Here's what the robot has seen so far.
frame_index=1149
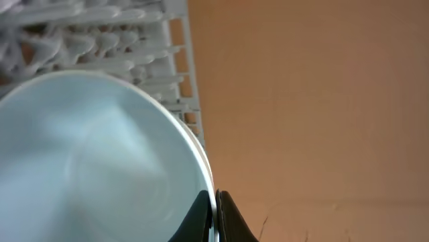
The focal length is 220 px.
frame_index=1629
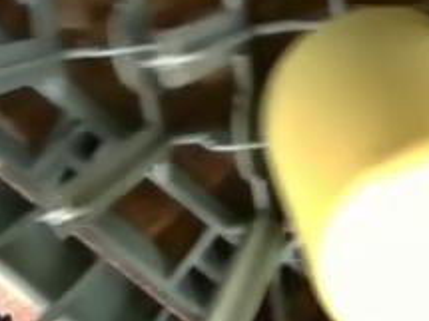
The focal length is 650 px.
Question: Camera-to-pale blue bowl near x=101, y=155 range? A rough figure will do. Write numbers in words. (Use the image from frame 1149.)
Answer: One hundred twenty-nine millimetres.

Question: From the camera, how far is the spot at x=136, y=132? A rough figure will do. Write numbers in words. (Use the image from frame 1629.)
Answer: Two hundred fifty-seven millimetres.

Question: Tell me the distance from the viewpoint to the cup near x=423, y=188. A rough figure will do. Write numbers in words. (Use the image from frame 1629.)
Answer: One hundred twenty-nine millimetres.

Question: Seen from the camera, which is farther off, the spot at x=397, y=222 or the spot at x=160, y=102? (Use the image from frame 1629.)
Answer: The spot at x=160, y=102.

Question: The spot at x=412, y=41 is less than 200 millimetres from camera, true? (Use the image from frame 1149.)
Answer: No.

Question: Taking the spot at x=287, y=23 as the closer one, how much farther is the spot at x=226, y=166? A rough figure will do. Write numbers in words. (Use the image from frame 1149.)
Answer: One hundred fifteen millimetres.

